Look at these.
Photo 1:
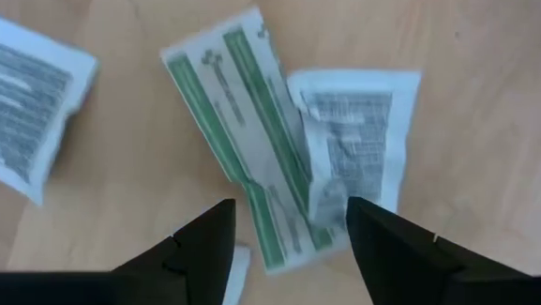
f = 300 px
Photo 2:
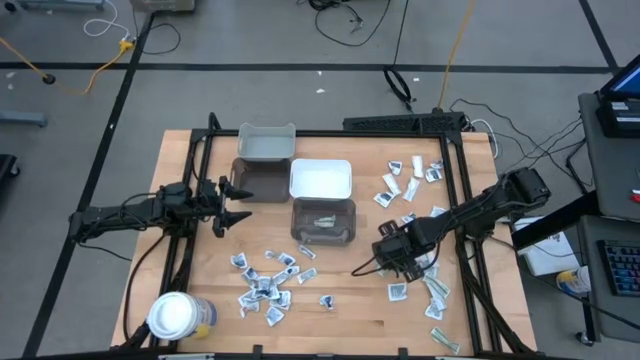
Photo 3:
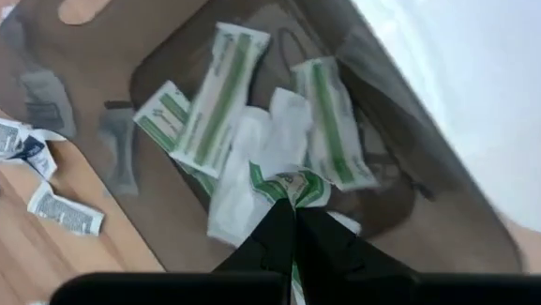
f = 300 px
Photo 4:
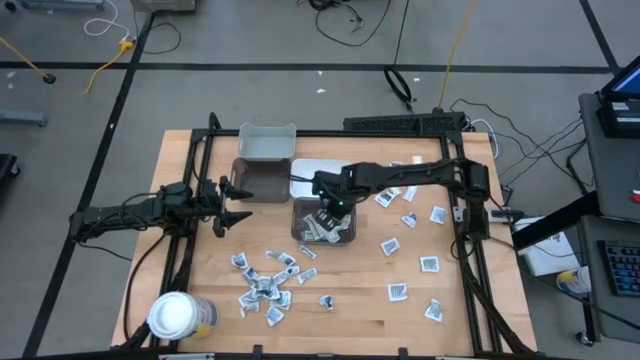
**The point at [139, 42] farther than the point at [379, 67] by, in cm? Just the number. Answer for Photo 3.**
2.7

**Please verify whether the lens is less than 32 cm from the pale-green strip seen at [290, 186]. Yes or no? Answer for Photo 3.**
yes

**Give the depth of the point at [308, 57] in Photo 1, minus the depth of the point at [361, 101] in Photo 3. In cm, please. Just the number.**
-6.5

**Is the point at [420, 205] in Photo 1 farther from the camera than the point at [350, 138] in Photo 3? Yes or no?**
no

